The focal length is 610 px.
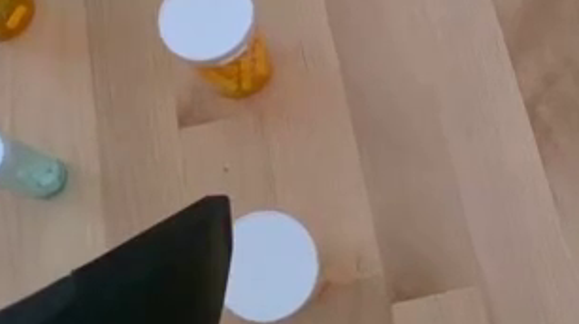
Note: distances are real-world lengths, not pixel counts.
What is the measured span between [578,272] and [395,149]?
4.39 inches

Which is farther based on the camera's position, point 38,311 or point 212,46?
point 212,46

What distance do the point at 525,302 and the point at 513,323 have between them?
0.012 metres

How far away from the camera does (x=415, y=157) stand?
1.058ft

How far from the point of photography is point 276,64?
1.142 feet

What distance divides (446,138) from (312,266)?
0.379 ft

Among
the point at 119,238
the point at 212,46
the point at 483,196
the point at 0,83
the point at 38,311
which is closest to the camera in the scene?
the point at 38,311

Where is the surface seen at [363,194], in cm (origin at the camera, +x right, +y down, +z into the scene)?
(4.0, 1.7, 32.2)

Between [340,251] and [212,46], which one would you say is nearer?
[212,46]

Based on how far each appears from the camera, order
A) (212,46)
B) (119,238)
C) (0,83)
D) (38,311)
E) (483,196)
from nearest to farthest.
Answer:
(38,311)
(212,46)
(483,196)
(119,238)
(0,83)

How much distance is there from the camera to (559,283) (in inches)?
11.62

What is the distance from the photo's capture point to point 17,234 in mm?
350

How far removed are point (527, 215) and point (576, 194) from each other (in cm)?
2.8

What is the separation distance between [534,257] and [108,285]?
0.269 m

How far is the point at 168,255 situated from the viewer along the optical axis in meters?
0.085

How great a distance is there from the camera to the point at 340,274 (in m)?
0.315

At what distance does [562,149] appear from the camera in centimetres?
31.0

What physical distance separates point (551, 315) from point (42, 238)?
0.880ft

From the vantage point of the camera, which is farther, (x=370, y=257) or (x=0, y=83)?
(x=0, y=83)

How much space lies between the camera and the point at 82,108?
36.1cm

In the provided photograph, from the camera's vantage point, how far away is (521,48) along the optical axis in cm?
32.6

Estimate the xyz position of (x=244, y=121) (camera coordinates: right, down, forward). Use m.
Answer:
(-0.024, -0.023, 0.343)

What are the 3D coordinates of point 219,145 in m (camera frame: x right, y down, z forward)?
(-0.037, -0.009, 0.342)
